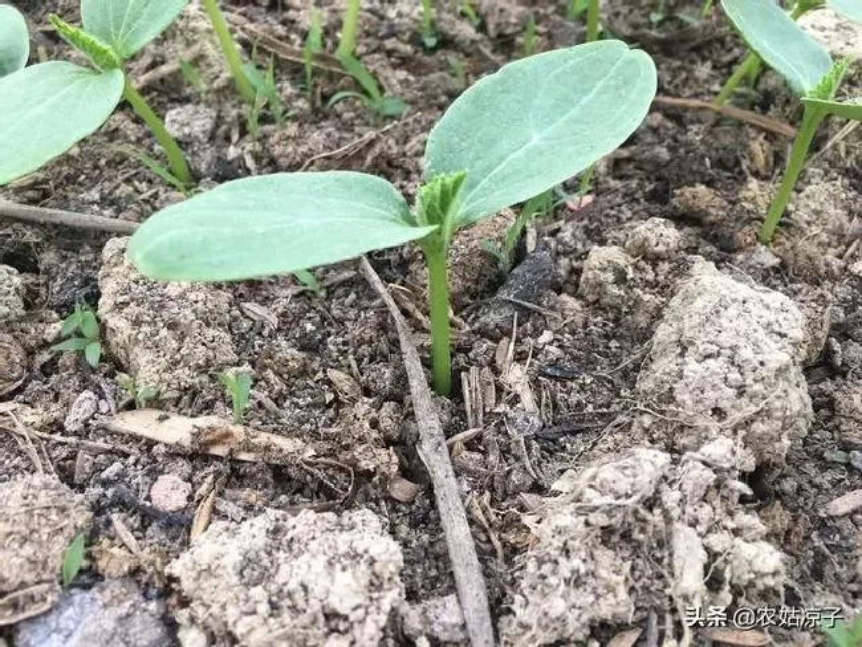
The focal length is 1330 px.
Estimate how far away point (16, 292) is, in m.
0.23
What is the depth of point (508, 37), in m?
0.29
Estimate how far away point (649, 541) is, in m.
0.19
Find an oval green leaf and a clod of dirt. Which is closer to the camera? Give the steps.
Oval green leaf: at (273, 227), depth: about 18.5 cm
Clod of dirt: at (728, 366), depth: about 20.9 cm
Compare the depths: 18.5 < 20.9
Closer to the camera: oval green leaf
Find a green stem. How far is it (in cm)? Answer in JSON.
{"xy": [439, 312], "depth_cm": 21.0}
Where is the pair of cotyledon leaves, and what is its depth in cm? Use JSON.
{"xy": [370, 211], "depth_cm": 19.7}
